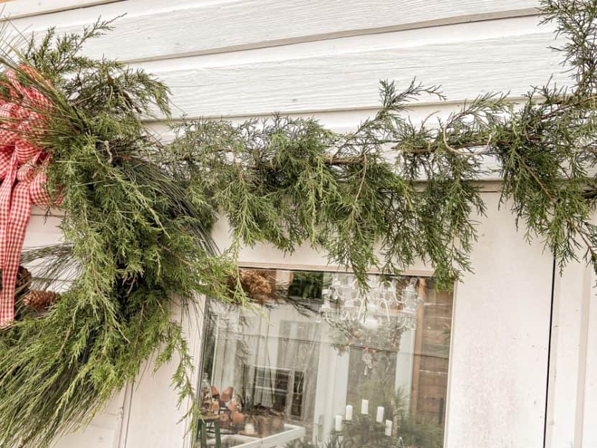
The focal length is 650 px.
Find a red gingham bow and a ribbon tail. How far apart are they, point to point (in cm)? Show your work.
Red gingham bow: pixel (11, 173), depth ~ 117.6 cm
Ribbon tail: pixel (13, 252), depth ~ 115.4 cm
Gap across the image ~ 14.4 cm
Depth gap = 117.6 - 115.4 = 2.2 cm
Distance = sqrt(gap across the image**2 + depth gap**2) = sqrt(14.4**2 + 2.2**2) = 14.6 cm
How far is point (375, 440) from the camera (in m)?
1.059
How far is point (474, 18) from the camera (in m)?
1.058
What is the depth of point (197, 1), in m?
1.249
